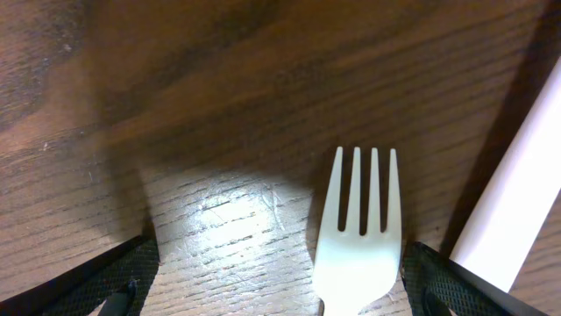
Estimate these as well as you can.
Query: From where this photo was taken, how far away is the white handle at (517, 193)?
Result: The white handle at (517, 193) sits about 8.1 centimeters away.
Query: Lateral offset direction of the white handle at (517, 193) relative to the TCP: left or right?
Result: I'm going with right.
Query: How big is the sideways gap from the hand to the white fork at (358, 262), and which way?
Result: 2.6 centimeters to the right, approximately.
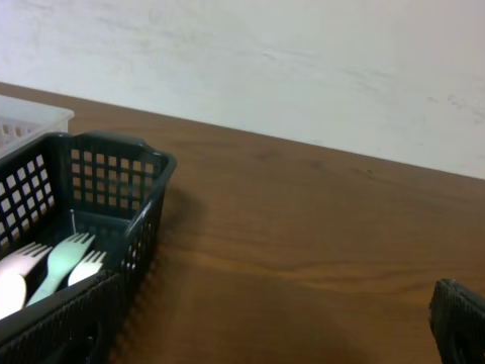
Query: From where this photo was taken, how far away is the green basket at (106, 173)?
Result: The green basket at (106, 173) sits about 32.1 centimeters away.
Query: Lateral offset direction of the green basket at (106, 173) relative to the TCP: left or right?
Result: I'm going with left.
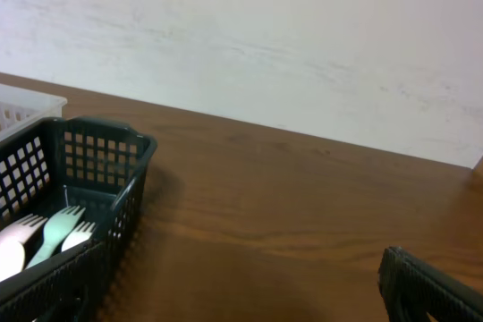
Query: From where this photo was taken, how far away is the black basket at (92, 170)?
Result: The black basket at (92, 170) sits about 33.4 centimeters away.
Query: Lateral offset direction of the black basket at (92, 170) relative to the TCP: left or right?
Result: I'm going with left.
